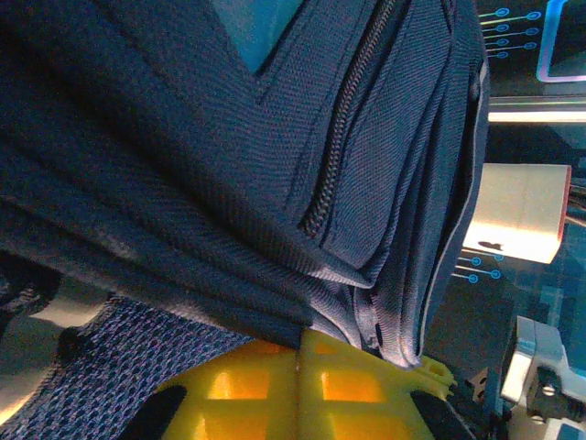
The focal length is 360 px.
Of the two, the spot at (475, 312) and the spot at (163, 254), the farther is the spot at (475, 312).
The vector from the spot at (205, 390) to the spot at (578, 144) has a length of 34 inches.
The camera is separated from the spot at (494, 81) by 27 inches.
